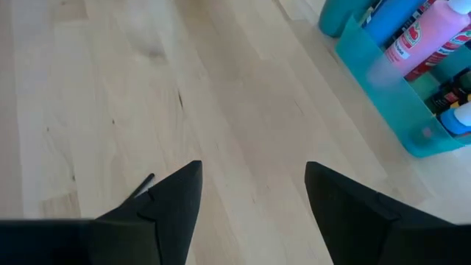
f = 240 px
Q: A card covers exactly one half of the image, right or left. Which half must it be if the bottle seen at [445, 18] is showing?
A: left
Q: After the wrist spins the camera 360 degrees about its viewing axis, where does the white cap seen at [464, 110] appear, left or right?
A: right
Q: Would tapping the bottle seen at [445, 18] from the left move it closer to the middle of the image?
A: no
